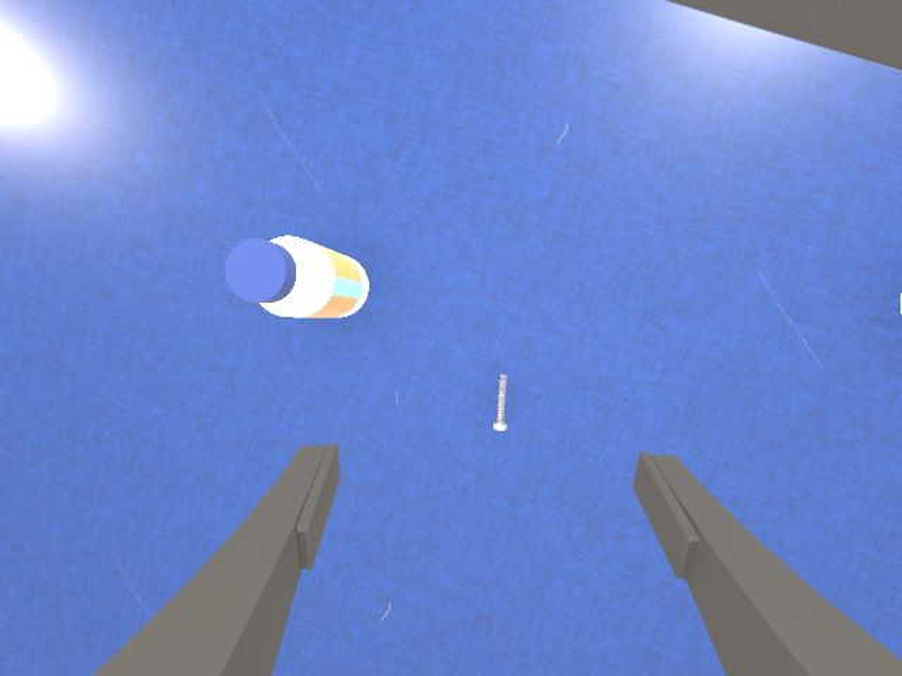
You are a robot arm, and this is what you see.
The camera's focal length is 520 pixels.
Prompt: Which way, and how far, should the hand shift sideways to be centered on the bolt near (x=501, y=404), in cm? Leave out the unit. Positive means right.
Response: 2.5

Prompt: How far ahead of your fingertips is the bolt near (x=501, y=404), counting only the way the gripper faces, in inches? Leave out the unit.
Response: 8.3

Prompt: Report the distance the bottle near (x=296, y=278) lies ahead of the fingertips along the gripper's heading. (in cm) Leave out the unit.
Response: 15.4

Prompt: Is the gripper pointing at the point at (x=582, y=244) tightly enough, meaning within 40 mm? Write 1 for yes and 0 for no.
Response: 0

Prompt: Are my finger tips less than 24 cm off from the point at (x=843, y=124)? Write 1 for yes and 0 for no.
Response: 0

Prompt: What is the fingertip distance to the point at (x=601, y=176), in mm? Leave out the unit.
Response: 280

